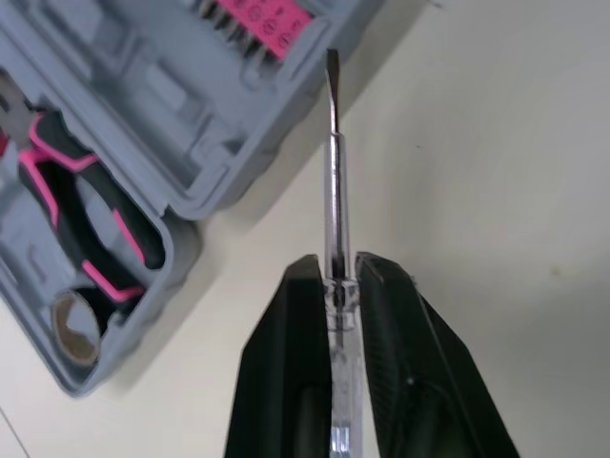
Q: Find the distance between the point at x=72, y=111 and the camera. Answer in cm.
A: 17.2 cm
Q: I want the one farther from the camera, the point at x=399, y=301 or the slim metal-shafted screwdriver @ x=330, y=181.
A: The slim metal-shafted screwdriver @ x=330, y=181
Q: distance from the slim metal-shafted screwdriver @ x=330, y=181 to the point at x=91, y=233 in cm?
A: 13.7 cm
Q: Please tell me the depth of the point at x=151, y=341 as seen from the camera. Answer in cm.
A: 18.7 cm
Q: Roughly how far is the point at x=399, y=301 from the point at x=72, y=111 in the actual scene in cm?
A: 17.4 cm
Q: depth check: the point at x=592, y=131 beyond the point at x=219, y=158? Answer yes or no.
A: No
